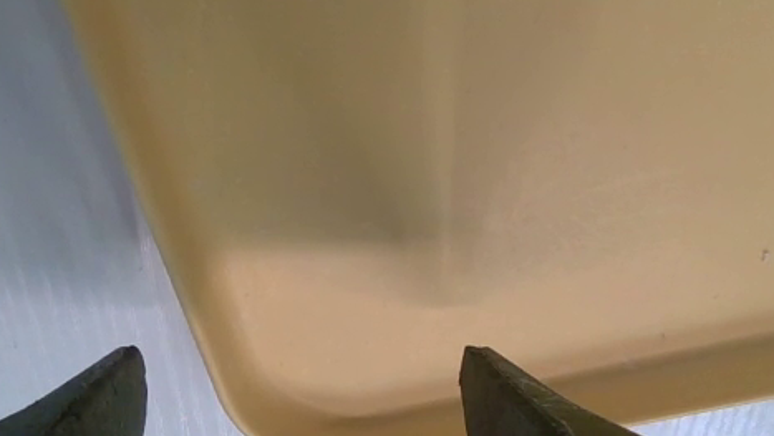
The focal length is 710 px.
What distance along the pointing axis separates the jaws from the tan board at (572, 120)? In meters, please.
0.033 m
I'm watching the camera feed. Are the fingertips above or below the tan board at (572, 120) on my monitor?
below
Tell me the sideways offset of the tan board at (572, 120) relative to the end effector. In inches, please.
right by 2.1 in
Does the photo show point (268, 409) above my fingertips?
no
